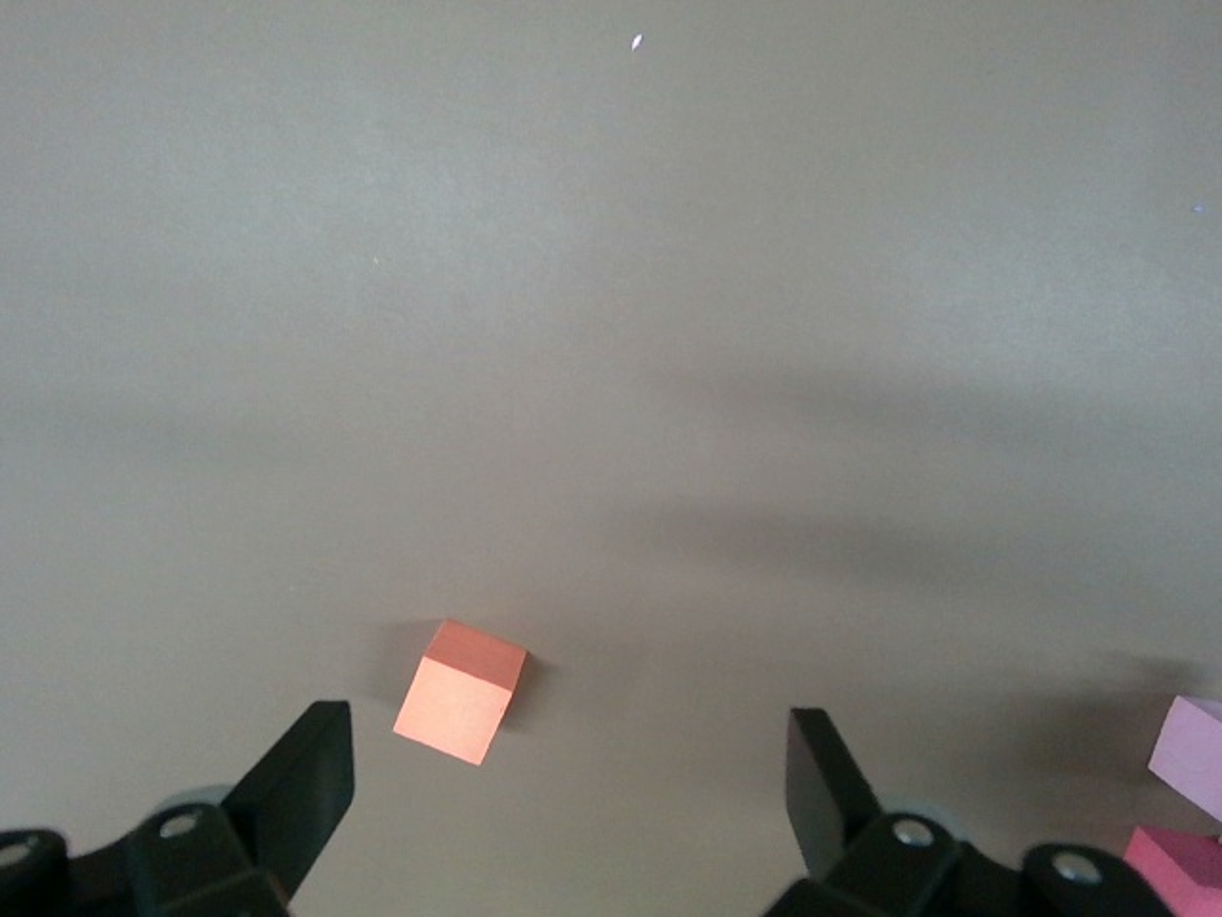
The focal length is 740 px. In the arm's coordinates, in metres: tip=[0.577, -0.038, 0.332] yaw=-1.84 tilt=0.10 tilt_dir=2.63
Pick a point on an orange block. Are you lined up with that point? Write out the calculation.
Orange block: pixel (464, 682)
Spot straight below the gripper: (614, 464)
Error right in the picture ≈ -0.098 m
Error up in the picture ≈ -0.132 m
Picture right, in the arm's axes = (cos(yaw), sin(yaw)) = (cos(-1.84), sin(-1.84)) = (-0.266, -0.964)
Picture up, in the arm's axes = (-sin(yaw), cos(yaw)) = (0.964, -0.266)
Move = error right · picture right + error up · picture up = -0.098 · (-0.266, -0.964) + (-0.132) · (0.964, -0.266) = (-0.101, 0.130) m
New position = tip + move = (0.577, -0.038) + (-0.101, 0.130) = (0.476, 0.092) m
Distance to move = √((-0.101)² + 0.130²) = 0.165 m
Lined up (within 0.02 m)? 0.165 ≥ 0.02, so no
